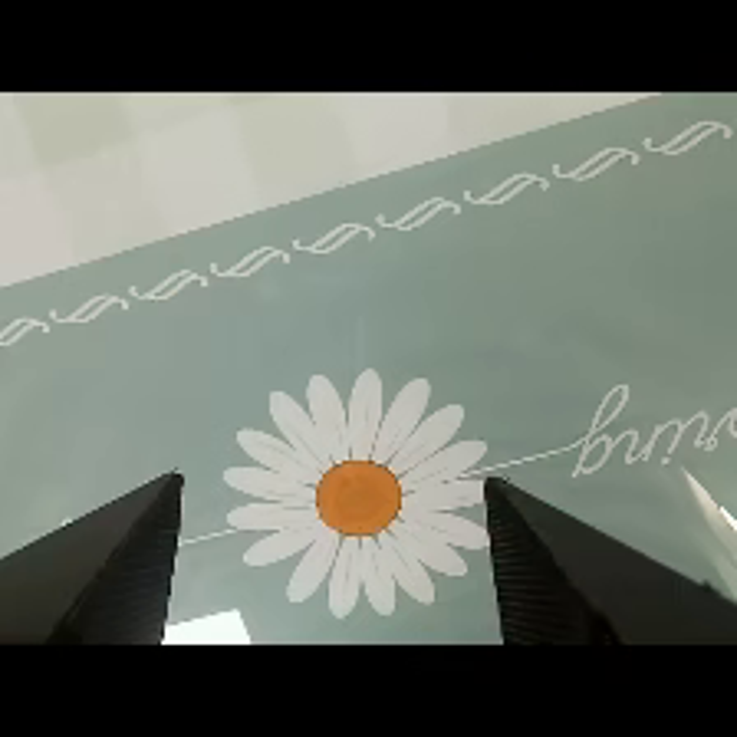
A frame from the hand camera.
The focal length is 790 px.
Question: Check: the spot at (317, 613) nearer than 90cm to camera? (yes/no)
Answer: Yes

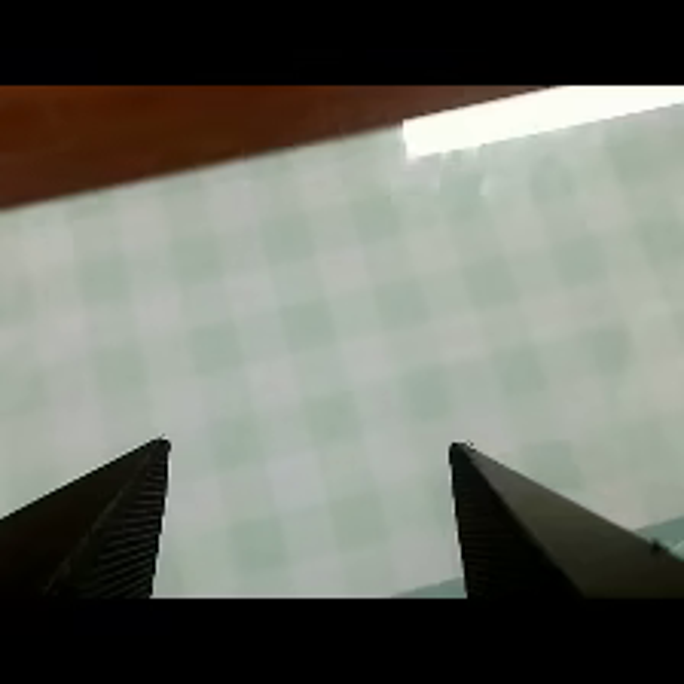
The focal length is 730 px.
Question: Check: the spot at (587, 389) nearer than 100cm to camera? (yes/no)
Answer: Yes

